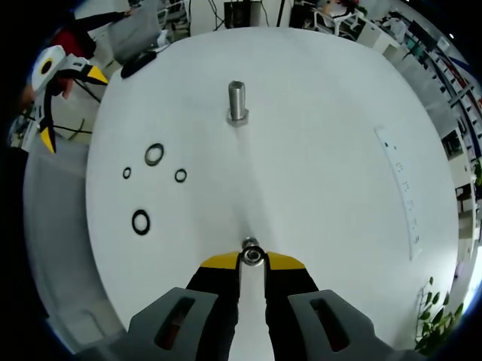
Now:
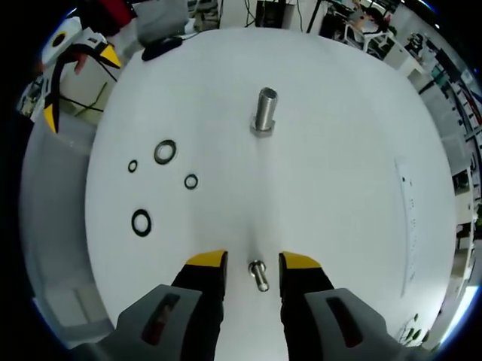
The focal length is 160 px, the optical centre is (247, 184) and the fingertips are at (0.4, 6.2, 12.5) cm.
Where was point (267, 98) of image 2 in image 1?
[236, 90]
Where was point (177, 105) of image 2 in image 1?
[159, 112]
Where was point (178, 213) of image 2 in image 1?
[172, 206]
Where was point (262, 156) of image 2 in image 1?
[241, 142]
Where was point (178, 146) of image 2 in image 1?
[165, 147]
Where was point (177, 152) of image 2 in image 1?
[165, 152]
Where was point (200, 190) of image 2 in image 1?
[189, 182]
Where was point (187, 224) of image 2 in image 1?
[182, 215]
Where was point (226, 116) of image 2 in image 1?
[204, 113]
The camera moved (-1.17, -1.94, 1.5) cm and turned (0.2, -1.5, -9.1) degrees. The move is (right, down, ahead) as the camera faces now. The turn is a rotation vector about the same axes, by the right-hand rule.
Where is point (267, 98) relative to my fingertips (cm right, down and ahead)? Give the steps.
In image 1: (236, 90)
Lens distortion: too large to triangulate
Estimated depth ≈ 13.6 cm
Right of the camera ≈ 2.0 cm
Down from the camera ≈ -8.1 cm
From the fingertips = (right, down, depth) − fingertips = (2.0, -8.1, 13.6) − (0.4, 6.2, 12.5) = (1.6, -14.3, 1.1) cm
Between the fingers? no
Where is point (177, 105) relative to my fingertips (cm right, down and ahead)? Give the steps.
In image 1: (159, 112)
Lens distortion: too large to triangulate
Estimated depth ≈ 20.5 cm
Right of the camera ≈ -10.5 cm
Down from the camera ≈ -11.9 cm
From the fingertips = (right, down, depth) − fingertips = (-10.5, -11.9, 20.5) − (0.4, 6.2, 12.5) = (-10.9, -18.1, 8.0) cm
Between the fingers? no
